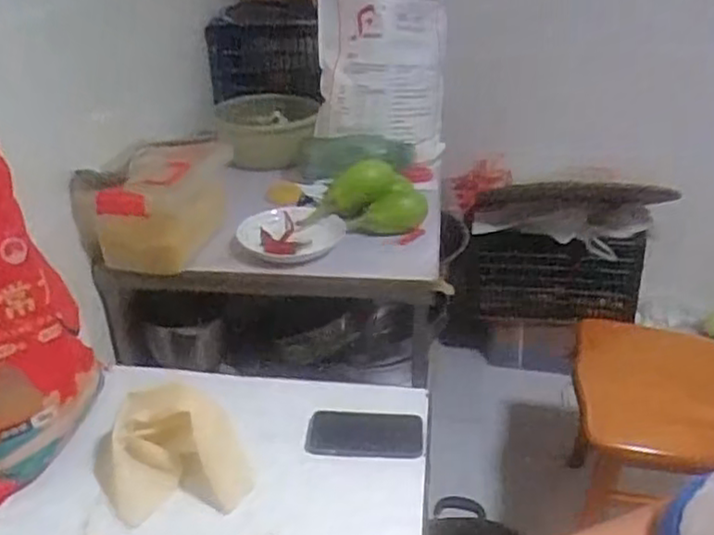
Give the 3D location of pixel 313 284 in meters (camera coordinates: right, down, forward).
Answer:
(-0.078, 0.031, 1.282)

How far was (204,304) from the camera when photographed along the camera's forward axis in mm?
1378

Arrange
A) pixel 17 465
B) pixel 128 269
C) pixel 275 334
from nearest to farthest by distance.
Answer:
pixel 17 465 < pixel 128 269 < pixel 275 334

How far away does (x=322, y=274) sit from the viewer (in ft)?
4.116

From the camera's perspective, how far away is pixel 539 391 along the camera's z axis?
219.4 centimetres

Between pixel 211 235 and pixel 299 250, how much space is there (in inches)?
6.33

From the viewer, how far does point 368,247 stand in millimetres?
1304

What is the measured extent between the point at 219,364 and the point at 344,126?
0.612 m

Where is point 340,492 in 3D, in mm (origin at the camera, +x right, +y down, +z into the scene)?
(-21, 279, 885)

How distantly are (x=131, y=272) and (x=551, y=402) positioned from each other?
142.6 centimetres

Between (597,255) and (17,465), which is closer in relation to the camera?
(17,465)

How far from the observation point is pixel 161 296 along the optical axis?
133.9cm

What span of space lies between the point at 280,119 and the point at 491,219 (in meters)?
0.645

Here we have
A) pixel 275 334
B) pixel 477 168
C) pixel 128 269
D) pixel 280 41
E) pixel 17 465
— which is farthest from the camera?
pixel 477 168

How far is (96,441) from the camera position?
96.9 cm

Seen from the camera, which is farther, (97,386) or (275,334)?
(275,334)

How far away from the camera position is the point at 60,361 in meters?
0.902

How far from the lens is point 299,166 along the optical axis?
1.669 metres

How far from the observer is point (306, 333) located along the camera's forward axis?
4.856ft

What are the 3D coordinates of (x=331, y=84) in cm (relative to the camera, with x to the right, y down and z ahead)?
(-6.3, -46.4, 181.4)

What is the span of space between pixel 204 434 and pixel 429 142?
1034 millimetres

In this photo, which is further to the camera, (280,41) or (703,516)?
(280,41)

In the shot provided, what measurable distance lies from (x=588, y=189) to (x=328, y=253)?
94.5cm
